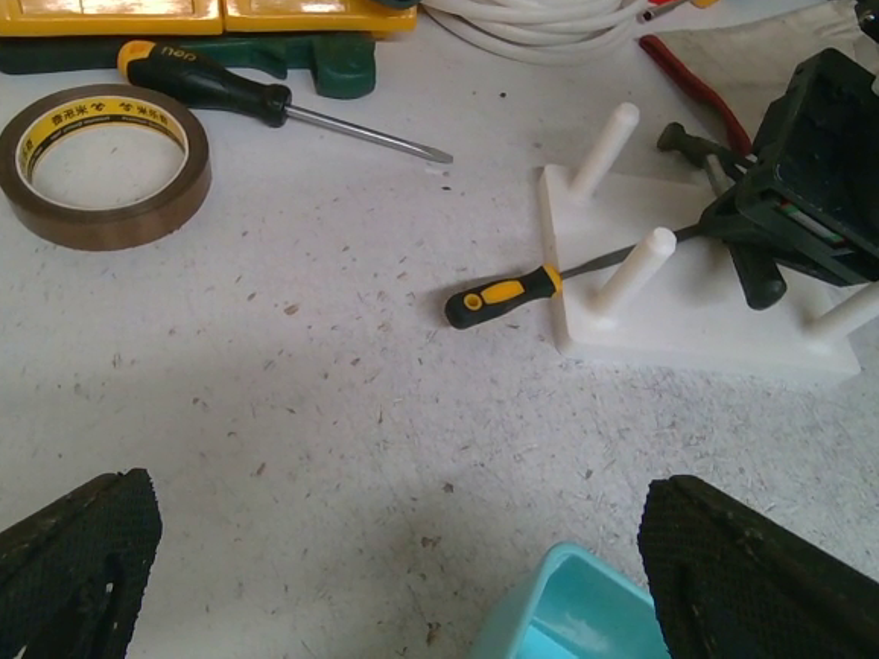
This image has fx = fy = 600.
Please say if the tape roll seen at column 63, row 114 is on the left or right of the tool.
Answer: left
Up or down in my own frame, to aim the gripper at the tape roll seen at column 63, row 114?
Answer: up
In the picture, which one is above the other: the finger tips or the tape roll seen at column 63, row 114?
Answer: the tape roll seen at column 63, row 114
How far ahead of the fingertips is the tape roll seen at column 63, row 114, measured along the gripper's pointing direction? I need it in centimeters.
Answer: around 24.4 cm
